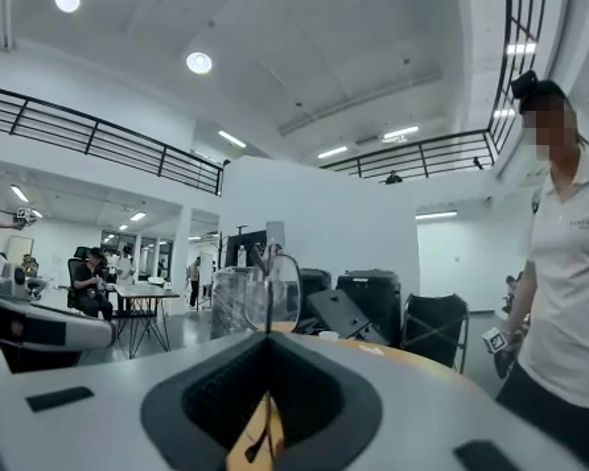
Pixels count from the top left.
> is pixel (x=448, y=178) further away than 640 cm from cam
no
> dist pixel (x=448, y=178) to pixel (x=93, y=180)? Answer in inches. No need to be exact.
roughly 258 in
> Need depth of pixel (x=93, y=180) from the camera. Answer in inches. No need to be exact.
I'd say 98 in.
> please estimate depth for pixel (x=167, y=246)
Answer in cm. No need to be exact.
About 496 cm.
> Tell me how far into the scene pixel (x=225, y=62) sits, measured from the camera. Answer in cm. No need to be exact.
It's roughly 394 cm from the lens.
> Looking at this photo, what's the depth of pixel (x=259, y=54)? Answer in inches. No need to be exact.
About 155 in from the camera.
